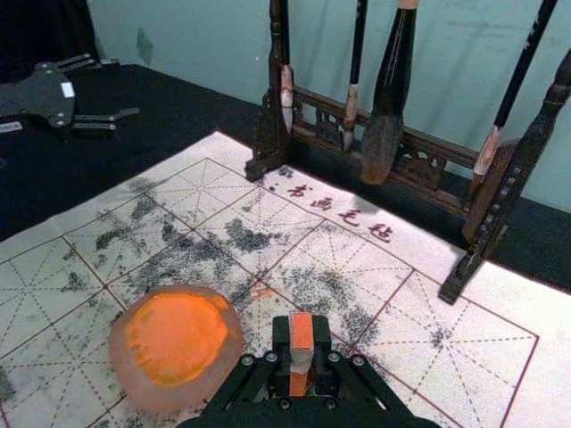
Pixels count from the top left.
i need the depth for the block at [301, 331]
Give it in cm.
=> 15.1 cm
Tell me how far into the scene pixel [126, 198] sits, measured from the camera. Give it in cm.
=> 41.4 cm
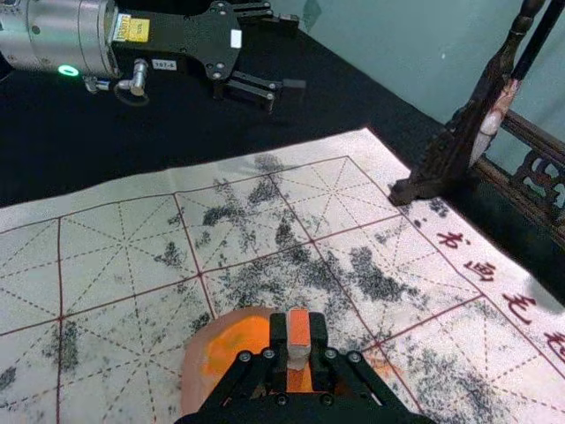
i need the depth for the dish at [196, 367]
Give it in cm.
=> 20.7 cm
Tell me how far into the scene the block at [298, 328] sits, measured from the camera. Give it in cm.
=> 15.2 cm
